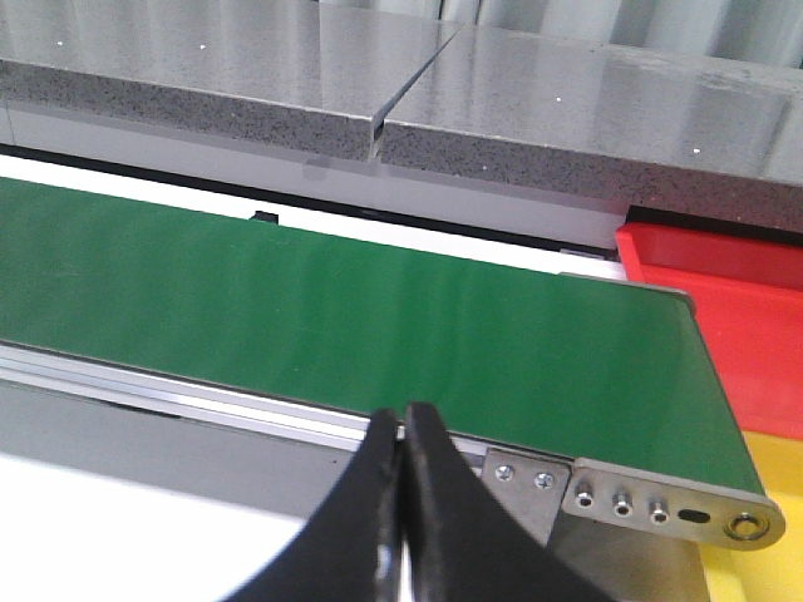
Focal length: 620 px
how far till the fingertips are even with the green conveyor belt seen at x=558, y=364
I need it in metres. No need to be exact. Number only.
0.17

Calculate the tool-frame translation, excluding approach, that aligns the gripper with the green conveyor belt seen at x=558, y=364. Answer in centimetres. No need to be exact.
7 right, then 7 down

